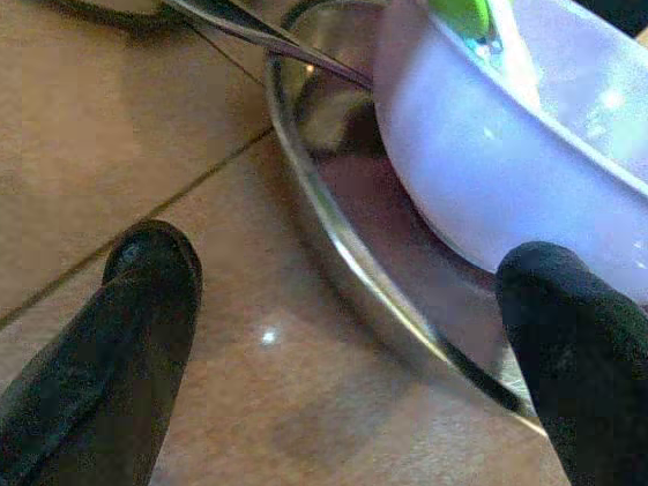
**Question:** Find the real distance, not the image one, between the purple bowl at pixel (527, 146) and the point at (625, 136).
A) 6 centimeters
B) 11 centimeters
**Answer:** B

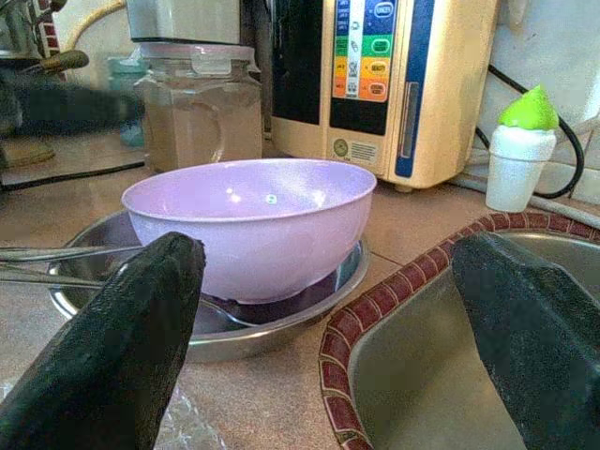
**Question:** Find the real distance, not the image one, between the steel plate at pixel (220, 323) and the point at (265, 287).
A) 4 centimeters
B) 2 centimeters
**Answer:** A

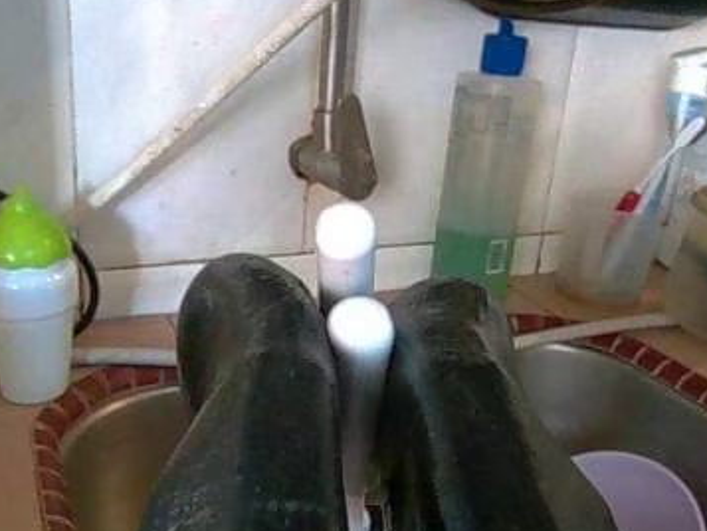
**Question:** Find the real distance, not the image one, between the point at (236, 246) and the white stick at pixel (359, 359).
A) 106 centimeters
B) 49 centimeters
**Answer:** B

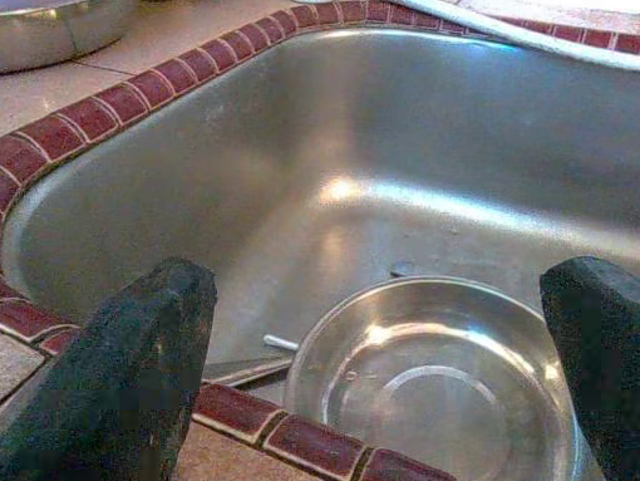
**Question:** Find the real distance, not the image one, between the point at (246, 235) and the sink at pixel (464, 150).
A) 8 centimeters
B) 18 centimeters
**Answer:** B

